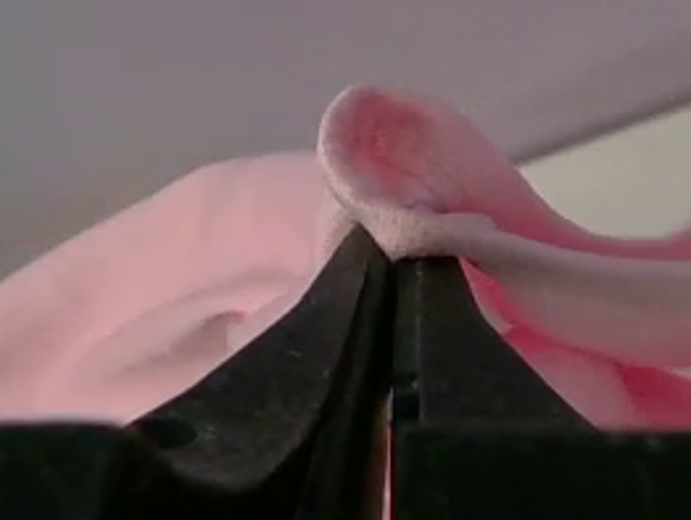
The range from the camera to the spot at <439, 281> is 0.114 metres.
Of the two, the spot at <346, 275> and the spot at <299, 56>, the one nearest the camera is the spot at <346, 275>.
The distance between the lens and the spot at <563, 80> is 0.618 metres.
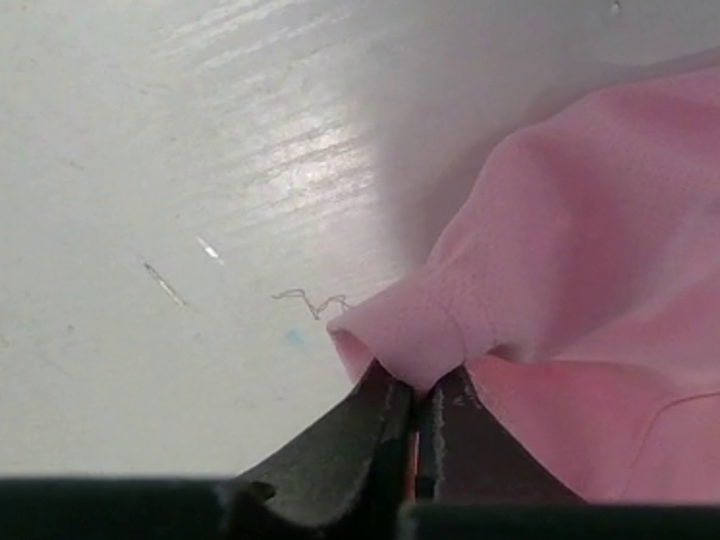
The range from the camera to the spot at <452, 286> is 0.143 metres.
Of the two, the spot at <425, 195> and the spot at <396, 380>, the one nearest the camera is the spot at <396, 380>.
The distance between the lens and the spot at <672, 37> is 0.133 metres.
